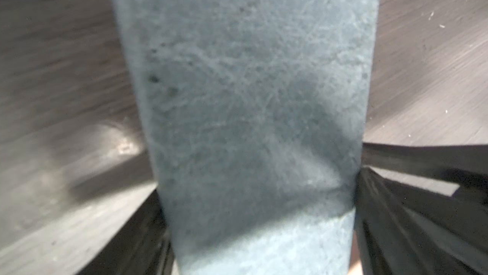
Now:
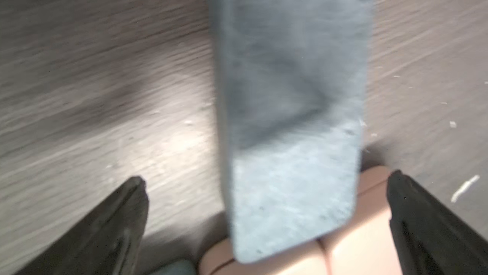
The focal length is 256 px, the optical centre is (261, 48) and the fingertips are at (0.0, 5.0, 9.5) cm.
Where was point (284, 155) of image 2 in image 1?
[254, 262]
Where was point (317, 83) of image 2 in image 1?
[294, 178]
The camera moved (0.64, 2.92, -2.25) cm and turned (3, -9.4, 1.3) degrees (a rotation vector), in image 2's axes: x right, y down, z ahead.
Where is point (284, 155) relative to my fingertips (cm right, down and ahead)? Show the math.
In image 1: (254, 262)
Lens distortion: small
Without the rotation = (254, 262) rotated by (-3, 9.4, -1.3) degrees = (302, 288)
Shift in y = 288 - 155 = 133 px
Pixels from centre = 288 - 48 = 240 px
Depth = (focal length × move down - pixels from centre × move ahead) / shift = (256 × 2.92 - 240 × (-2.25)) / 133 = (747.52 - (-540)) / 133 = 1287.52 / 133 = 9.7 cm
Right of the camera ≈ 0.9 cm
Down from the camera ≈ 3.8 cm
From the fingertips = (right, down, depth) - fingertips = (0.9, 3.8, 9.7) - (0.0, 5.0, 9.5) = (0.9, -1.2, 0.2) cm
Is that point where the fingertips would close? maybe
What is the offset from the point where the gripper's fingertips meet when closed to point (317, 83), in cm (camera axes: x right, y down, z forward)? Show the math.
In image 1: (294, 178)
Lens distortion: small
Without the rotation = (294, 178) rotated by (-3, 9.4, -1.3) degrees = (343, 199)
Shift in y = 199 - 83 = 116 px
Pixels from centre = 199 - 48 = 151 px
Depth = (focal length × move down - pixels from centre × move ahead) / shift = (256 × 2.92 - 151 × (-2.25)) / 116 = (747.52 - (-339.75)) / 116 = 1087.27 / 116 = 9.4 cm
Right of the camera = (x - centre x) × depth / focal length = (317 - 261) × 9.4 / 256 = 2.1 cm
Down from the camera = (y - centre y) × depth / focal length = (83 - 48) × 9.4 / 256 = 1.3 cm
From the fingertips = (right, down, depth) - fingertips = (2.1, 1.3, 9.4) - (0.0, 5.0, 9.5) = (2.1, -3.7, -0.1) cm
Is that point where the fingertips would close? no
